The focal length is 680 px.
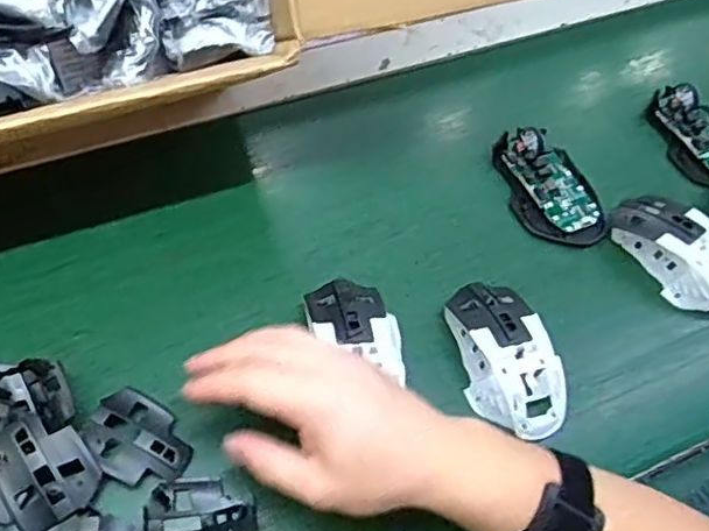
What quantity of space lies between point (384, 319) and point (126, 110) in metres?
0.21

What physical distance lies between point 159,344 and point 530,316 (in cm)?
25.5

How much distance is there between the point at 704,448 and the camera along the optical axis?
48.1 centimetres

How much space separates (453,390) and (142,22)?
314 mm

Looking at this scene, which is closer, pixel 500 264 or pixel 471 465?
pixel 471 465

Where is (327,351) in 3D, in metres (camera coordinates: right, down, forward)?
(-0.016, 0.050, 0.386)

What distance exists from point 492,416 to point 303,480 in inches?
6.27

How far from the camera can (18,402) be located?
41.1cm

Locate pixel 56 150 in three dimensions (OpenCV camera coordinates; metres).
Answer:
(-0.239, -0.090, 0.539)

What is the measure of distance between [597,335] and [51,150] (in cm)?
44.3

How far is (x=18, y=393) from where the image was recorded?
41.3cm

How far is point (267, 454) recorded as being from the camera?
14.28 inches

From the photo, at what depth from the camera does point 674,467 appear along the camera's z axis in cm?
47.1

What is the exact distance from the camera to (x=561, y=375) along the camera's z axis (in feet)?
1.53

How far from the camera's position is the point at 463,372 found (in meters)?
0.48

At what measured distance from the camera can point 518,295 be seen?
0.50 m

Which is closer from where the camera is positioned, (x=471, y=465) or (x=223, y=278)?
(x=471, y=465)

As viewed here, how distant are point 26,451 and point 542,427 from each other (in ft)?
1.07

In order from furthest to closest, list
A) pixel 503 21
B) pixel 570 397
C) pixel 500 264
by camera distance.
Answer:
pixel 503 21
pixel 500 264
pixel 570 397

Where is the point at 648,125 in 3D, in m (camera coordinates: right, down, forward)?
(0.261, -0.123, 0.637)

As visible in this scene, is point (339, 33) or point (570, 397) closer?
point (339, 33)

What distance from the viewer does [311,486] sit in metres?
0.35

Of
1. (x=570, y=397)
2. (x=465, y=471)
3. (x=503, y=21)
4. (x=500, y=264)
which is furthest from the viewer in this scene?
(x=503, y=21)
